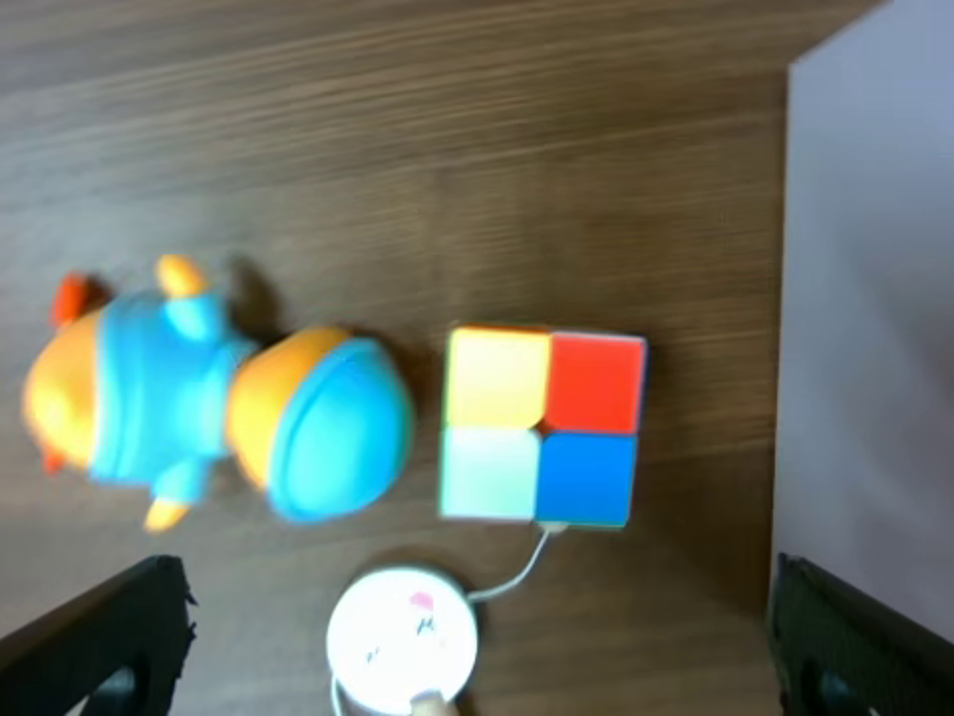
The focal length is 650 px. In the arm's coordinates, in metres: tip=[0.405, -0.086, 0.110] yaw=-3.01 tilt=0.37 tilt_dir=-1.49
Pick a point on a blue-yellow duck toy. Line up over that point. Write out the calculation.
Blue-yellow duck toy: pixel (156, 394)
Spot straight below the gripper: (473, 468)
Error right in the image ≈ -0.082 m
Error up in the image ≈ 0.017 m
Image right, in the arm's axes = (cos(yaw), sin(yaw)) = (cos(-3.01), sin(-3.01)) = (-0.991, -0.131)
Image up, in the arm's axes = (-sin(yaw), cos(yaw)) = (0.131, -0.991)
Move = error right × image right + error up × image up = -0.082 × (-0.991, -0.131) + 0.017 × (0.131, -0.991) = (0.083, -0.006) m
Target = tip + move = (0.405, -0.086) + (0.083, -0.006) = (0.488, -0.092) m
Length of the move = √(0.083² + (-0.006)²) = 0.083 m
Already lined up (within 0.02 m)? 0.083 ≥ 0.02, so no
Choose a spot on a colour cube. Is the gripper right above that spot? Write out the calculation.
Colour cube: pixel (545, 386)
Spot straight below the gripper: (473, 468)
Error right in the image ≈ 0.018 m
Error up in the image ≈ 0.021 m
Image right, in the arm's axes = (cos(yaw), sin(yaw)) = (cos(-3.01), sin(-3.01)) = (-0.991, -0.131)
Image up, in the arm's axes = (-sin(yaw), cos(yaw)) = (0.131, -0.991)
Move = error right × image right + error up × image up = 0.018 × (-0.991, -0.131) + 0.021 × (0.131, -0.991) = (-0.015, -0.023) m
Target = tip + move = (0.405, -0.086) + (-0.015, -0.023) = (0.390, -0.109) m
Length of the move = √((-0.015)² + (-0.023)²) = 0.027 m
Lined up (within 0.02 m)? 0.027 ≥ 0.02, so no
